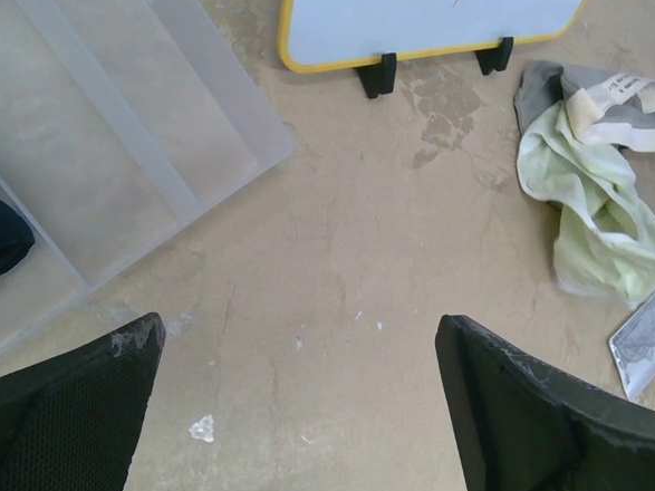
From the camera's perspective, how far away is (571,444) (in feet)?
0.26

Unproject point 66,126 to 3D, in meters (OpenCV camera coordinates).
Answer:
(-0.156, -0.071, 0.286)

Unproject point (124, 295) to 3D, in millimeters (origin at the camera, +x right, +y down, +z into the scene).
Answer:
(-124, 30, 293)

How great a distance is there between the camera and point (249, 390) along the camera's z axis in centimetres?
32.5

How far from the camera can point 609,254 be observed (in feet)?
1.31

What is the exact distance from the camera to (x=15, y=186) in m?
0.27

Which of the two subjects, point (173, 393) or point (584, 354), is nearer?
point (173, 393)

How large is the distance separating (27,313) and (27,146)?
0.311ft

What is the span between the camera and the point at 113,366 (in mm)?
115

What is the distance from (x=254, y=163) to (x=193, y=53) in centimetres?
8.3

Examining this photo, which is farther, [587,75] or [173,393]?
[587,75]

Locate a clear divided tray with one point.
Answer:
[135, 138]

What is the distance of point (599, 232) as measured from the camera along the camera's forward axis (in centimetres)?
41.7

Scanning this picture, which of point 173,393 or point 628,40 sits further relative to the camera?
point 628,40

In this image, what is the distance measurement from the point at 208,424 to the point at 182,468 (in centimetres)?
2.9

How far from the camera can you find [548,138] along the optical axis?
0.50 metres

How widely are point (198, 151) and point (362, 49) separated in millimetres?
145

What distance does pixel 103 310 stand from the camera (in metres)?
0.29
